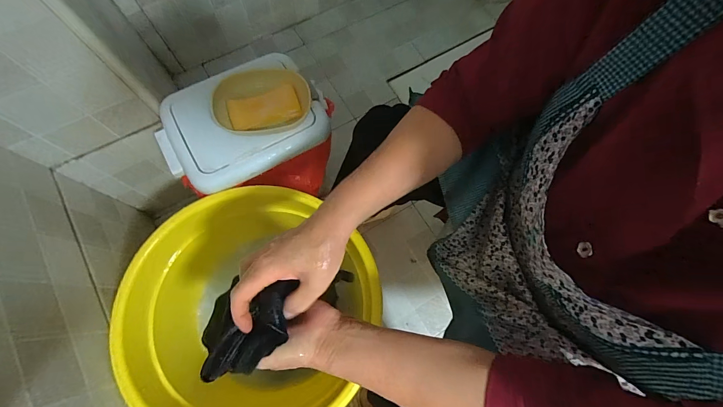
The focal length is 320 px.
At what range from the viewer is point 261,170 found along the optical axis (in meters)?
0.53

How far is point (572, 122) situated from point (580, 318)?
15.7 centimetres

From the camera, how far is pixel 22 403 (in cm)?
31.9

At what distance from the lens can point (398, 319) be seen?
0.79 meters

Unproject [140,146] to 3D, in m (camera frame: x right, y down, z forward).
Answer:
(-0.426, -0.109, 0.626)

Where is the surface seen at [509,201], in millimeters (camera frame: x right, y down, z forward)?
(179, -3, 393)

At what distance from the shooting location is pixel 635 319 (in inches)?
8.56

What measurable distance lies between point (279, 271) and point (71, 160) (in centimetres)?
51.2

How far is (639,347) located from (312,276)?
0.25 meters

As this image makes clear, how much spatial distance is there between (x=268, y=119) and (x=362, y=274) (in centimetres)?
29.0

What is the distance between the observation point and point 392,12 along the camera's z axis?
1083 mm

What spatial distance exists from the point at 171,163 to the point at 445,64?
86.3 cm

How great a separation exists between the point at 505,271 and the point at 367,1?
1.10 metres

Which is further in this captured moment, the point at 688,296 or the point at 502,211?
the point at 502,211

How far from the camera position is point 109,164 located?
0.62 meters

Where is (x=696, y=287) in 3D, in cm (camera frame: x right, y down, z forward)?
(18.6, 4.7, 18.1)

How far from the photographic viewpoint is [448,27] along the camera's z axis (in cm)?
109.1

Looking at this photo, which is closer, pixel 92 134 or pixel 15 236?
pixel 15 236

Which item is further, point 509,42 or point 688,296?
point 509,42

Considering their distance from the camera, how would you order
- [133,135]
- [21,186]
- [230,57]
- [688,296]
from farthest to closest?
[230,57] > [133,135] > [21,186] > [688,296]

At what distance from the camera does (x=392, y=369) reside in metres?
0.30

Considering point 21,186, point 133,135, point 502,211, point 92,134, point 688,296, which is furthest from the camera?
point 133,135

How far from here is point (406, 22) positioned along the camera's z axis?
108.9cm
